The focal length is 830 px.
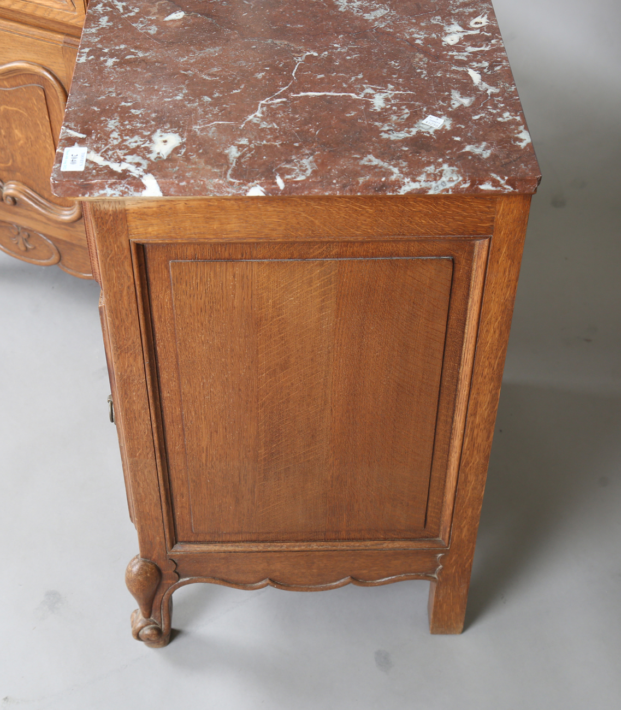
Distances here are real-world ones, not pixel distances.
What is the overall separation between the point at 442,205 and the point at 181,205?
36cm

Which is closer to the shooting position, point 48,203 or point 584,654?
point 584,654

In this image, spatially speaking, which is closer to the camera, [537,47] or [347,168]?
[347,168]

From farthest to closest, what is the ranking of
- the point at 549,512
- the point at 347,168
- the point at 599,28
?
1. the point at 599,28
2. the point at 549,512
3. the point at 347,168

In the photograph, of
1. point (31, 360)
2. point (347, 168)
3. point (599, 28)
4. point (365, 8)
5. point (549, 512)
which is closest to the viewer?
point (347, 168)

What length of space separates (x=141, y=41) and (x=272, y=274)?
0.46m

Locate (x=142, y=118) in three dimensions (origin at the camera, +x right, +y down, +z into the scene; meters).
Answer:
(-0.24, -0.34, 1.19)

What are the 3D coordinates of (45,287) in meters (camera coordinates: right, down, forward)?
(-0.83, -0.21, 2.59)

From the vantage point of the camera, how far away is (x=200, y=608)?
1774 millimetres

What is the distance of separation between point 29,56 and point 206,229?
0.99 meters

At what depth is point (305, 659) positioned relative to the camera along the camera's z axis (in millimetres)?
1682

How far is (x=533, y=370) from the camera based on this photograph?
2373 millimetres

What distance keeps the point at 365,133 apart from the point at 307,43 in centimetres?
28

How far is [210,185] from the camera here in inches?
43.3

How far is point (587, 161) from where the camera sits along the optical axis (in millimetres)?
3135

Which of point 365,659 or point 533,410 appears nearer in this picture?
point 365,659

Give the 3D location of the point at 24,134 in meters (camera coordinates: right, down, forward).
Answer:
(-0.70, -0.54, 2.03)

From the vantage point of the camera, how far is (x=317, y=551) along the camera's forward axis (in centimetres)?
156

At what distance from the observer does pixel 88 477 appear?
2039mm

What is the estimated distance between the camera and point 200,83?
1265mm

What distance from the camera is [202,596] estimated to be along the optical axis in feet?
5.90

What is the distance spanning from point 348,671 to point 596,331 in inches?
52.7

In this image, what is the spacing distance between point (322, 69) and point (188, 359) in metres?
0.50
